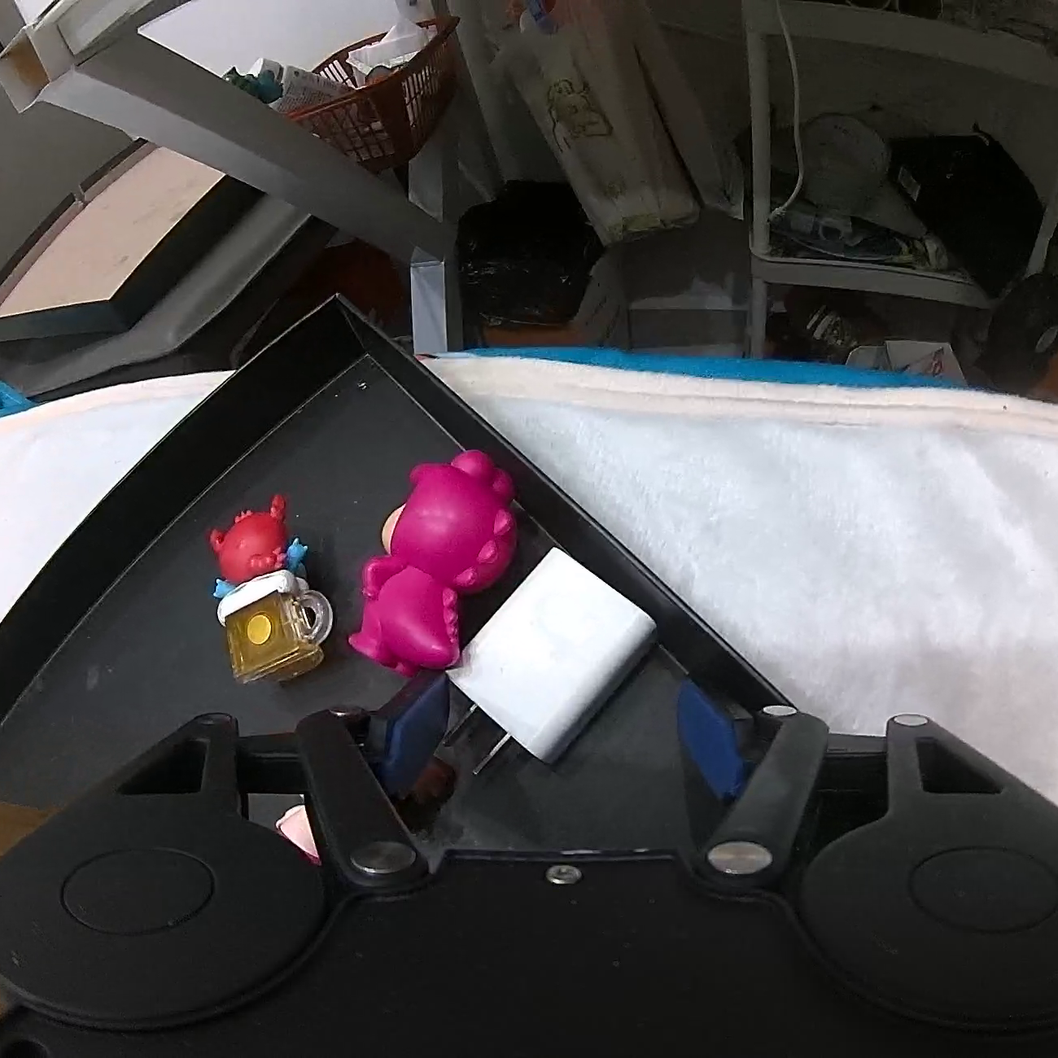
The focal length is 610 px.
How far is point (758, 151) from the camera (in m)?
0.406
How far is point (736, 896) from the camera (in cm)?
5.1
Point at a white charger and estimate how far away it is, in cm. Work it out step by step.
Location: (548, 659)
Opposite edges: (495, 721), (609, 586)
Apparent size = sqrt((609 - 495)**2 + (721 - 586)**2) = 177 px
Physical size ~ 4.4 cm
Depth = focal length * physical size / apparent size = 610 * 4.4 / 177 = 15.2 cm
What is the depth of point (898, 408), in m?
0.174
